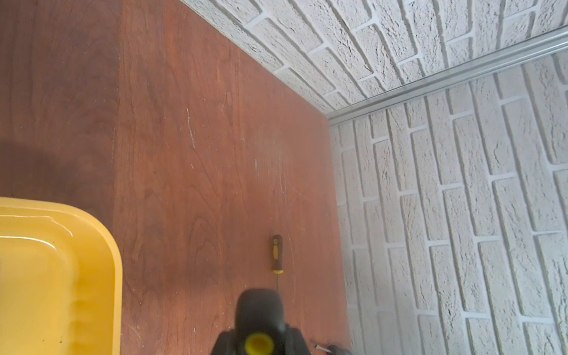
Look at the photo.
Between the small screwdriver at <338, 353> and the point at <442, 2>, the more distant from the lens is the small screwdriver at <338, 353>.
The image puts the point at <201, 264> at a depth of 0.347 m.
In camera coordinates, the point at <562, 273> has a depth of 0.576 m.
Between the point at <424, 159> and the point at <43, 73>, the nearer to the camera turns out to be the point at <43, 73>.
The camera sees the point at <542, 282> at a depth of 0.587 m.
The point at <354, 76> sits 0.691 m from the camera.
